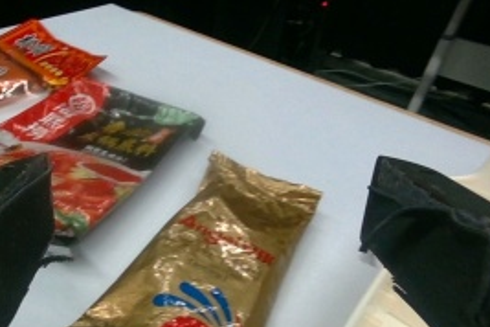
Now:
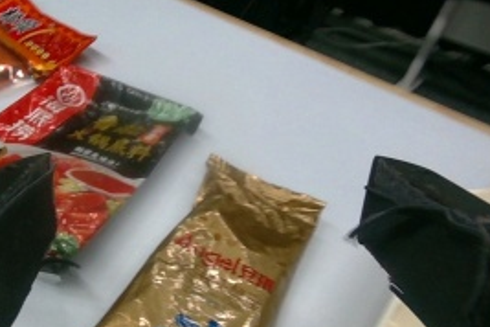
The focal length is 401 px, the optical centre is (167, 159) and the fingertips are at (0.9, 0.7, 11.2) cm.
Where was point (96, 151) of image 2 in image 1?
[105, 149]
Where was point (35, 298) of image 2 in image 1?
[44, 276]
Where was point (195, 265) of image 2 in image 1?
[198, 241]
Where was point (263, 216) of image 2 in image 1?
[263, 204]
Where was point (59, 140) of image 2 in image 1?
[70, 140]
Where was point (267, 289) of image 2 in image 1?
[267, 262]
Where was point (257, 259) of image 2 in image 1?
[258, 237]
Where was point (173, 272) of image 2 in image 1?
[177, 247]
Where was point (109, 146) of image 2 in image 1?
[117, 145]
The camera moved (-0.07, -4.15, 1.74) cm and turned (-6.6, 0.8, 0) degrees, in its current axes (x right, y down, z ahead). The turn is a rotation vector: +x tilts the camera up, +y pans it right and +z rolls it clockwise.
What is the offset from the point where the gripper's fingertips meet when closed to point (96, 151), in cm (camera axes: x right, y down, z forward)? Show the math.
In image 1: (105, 149)
Lens distortion: small
With the camera's turn undone = (105, 149) rotated by (6.6, -0.8, 0) degrees = (99, 102)
Parallax in y = 102 - 151 = -49 px
Pixels from centre = 102 - 159 = -57 px
Depth = (focal length × move down - pixels from centre × move ahead) / parallax = (401 × (-4.15) - (-57) × 1.74) / (-49) = (-1664.15 - (-99.18)) / (-49) = -1564.97 / (-49) = 31.9 cm
Right of the camera = (x - centre x) × depth / focal length = (96 - 167) × 31.9 / 401 = -5.6 cm
Down from the camera = (y - centre y) × depth / focal length = (151 - 159) × 31.9 / 401 = -0.6 cm
From the fingertips = (right, down, depth) - fingertips = (-5.6, -0.6, 31.9) - (0.9, 0.7, 11.2) = (-6.5, -1.3, 20.7) cm
If I closed now, would that point be between the fingertips? no
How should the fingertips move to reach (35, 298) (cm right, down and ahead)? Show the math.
In image 1: (44, 276)
Lens distortion: small
With the camera's turn undone = (44, 276) rotated by (6.6, -0.8, 0) degrees = (41, 228)
Parallax in y = 228 - 298 = -70 px
Pixels from centre = 228 - 159 = 69 px
Depth = (focal length × move down - pixels from centre × move ahead) / parallax = (401 × (-4.15) - 69 × 1.74) / (-70) = (-1664.15 - 120.06) / (-70) = -1784.21 / (-70) = 25.5 cm
Right of the camera = (x - centre x) × depth / focal length = (35 - 167) × 25.5 / 401 = -8.4 cm
Down from the camera = (y - centre y) × depth / focal length = (298 - 159) × 25.5 / 401 = 8.8 cm
From the fingertips = (right, down, depth) - fingertips = (-8.4, 8.8, 25.5) - (0.9, 0.7, 11.2) = (-9.3, 8.1, 14.3) cm
If I closed now, would that point be between the fingertips? no
